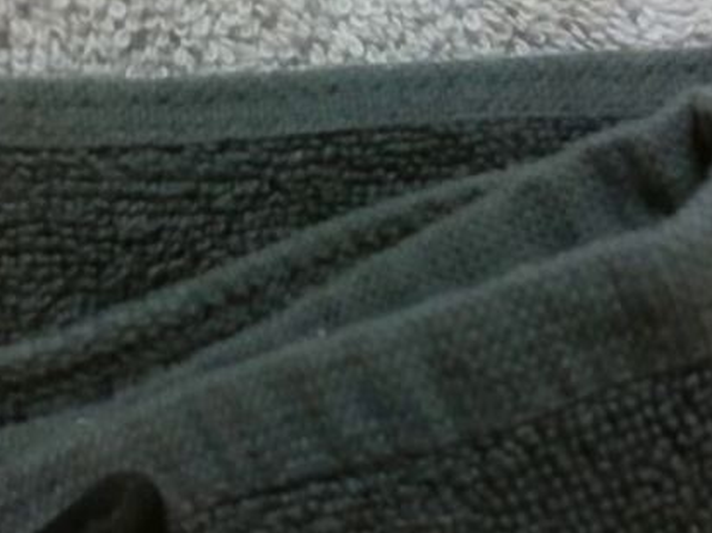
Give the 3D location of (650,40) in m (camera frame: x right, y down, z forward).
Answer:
(0.037, -0.029, 0.131)

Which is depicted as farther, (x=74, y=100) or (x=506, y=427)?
(x=74, y=100)

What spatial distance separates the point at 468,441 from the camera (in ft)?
0.301

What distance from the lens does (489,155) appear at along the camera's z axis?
0.363 ft

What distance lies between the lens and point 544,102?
4.62 inches

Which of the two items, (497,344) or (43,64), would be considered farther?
(43,64)

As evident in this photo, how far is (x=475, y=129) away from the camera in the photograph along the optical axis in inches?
4.41

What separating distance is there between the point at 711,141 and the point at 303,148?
4.5 cm

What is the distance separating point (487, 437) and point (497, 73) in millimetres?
52

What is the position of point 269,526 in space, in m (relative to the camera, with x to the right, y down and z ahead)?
(-0.008, 0.023, 0.094)

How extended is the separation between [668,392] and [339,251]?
36 millimetres

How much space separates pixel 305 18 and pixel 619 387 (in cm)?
6.4

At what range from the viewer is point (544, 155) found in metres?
0.110

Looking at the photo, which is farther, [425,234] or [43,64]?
[43,64]

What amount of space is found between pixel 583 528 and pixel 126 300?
2.09 inches

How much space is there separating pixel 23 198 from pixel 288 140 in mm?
29

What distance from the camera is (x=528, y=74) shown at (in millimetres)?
124

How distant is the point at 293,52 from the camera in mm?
130

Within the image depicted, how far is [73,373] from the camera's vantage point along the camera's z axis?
0.110 metres

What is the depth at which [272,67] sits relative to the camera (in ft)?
0.427

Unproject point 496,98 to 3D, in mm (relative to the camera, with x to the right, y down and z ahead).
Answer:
(16, -19, 118)
